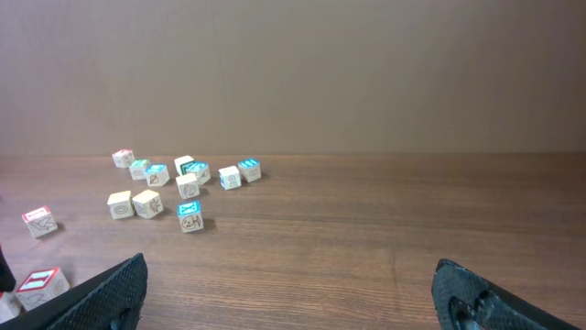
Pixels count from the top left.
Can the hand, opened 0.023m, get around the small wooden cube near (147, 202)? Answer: no
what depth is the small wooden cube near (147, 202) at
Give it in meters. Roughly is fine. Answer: 0.45m
